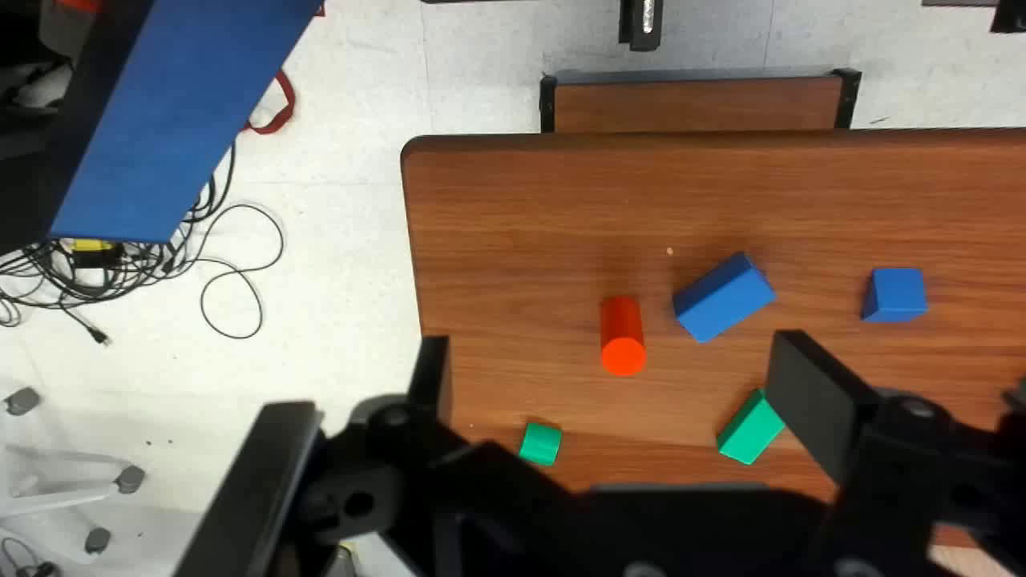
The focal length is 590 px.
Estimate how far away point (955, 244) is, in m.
0.38
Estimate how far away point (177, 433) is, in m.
1.72
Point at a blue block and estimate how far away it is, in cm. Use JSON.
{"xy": [732, 291], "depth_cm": 39.4}
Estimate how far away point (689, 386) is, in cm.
45.9
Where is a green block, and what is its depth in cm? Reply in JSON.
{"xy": [753, 429], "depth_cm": 45.7}
